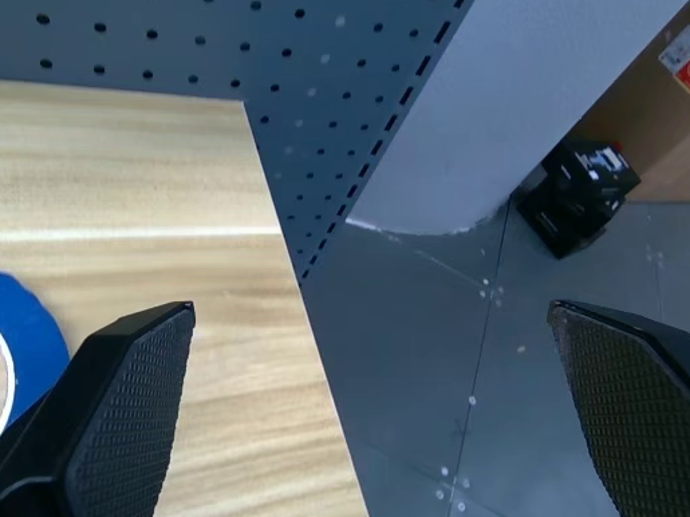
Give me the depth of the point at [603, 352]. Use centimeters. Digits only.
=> 8.8
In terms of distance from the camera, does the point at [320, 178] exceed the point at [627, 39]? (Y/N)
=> N
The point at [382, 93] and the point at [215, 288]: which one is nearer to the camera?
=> point at [215, 288]
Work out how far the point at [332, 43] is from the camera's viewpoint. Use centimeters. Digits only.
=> 32.3
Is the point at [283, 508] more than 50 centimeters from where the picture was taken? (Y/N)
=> N
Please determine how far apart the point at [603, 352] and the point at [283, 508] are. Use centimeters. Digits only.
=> 14.0
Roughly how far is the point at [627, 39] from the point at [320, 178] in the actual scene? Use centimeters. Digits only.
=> 57.2
